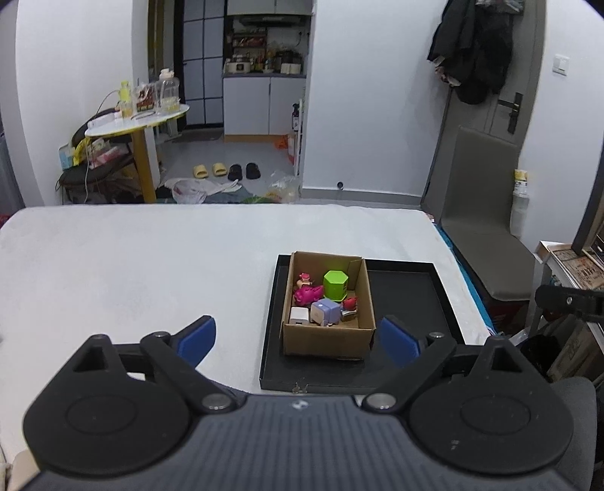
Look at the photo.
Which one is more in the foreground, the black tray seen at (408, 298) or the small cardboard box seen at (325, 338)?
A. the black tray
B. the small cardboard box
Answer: B
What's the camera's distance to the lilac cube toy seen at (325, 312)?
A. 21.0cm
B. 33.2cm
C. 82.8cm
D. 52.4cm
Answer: D
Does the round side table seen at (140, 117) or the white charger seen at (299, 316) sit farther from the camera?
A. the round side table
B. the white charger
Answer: A
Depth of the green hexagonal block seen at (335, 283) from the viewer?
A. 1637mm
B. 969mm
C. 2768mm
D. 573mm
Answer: D
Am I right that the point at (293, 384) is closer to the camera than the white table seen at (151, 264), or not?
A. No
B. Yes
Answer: B
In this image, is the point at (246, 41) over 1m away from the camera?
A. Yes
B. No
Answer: A
